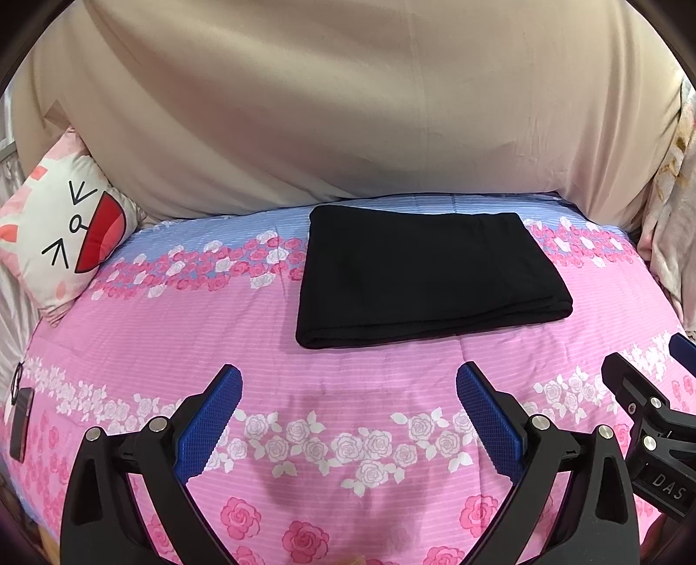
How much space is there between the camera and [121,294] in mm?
365

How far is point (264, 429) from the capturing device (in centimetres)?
21.2

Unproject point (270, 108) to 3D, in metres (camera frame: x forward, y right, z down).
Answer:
(0.285, -0.104, -0.242)

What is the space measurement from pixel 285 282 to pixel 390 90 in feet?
0.947

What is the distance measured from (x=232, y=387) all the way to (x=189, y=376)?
209 mm

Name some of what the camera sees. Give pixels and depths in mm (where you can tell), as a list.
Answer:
- cartoon-face pillow [65, 230]
- pink rose bedspread [348, 378]: 247 mm
- folded black pants [429, 274]: 276 mm
- beige sheet [348, 109]: 286 mm

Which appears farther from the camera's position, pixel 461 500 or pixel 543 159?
pixel 543 159

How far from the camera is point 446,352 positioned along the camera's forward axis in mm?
256

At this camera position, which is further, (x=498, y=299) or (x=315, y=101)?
(x=315, y=101)

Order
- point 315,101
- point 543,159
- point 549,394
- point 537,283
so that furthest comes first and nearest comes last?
point 543,159 → point 315,101 → point 537,283 → point 549,394

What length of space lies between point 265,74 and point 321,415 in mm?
386

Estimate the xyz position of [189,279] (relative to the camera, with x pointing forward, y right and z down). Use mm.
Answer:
(377, -256, -21)

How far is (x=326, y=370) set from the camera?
0.254 metres

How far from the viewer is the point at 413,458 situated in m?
0.186

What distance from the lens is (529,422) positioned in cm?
6.1

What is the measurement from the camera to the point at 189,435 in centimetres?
6.2

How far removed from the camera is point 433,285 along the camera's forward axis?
0.266 meters
